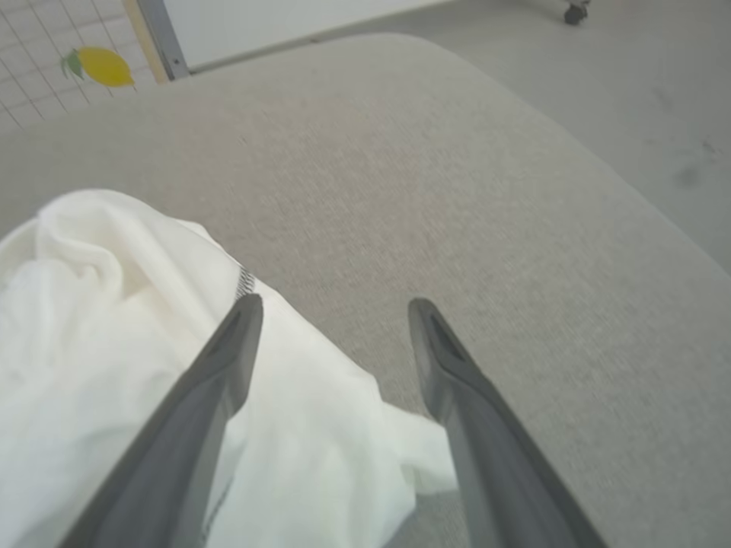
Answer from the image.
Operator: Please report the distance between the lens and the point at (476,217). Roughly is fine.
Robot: roughly 25 centimeters
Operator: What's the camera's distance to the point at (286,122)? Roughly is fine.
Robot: roughly 31 centimeters
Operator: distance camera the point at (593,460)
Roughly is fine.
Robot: roughly 17 centimeters
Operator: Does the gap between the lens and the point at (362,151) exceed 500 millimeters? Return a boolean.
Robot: false
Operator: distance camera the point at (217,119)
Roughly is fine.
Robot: roughly 31 centimeters
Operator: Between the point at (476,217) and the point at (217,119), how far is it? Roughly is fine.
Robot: roughly 23 centimeters
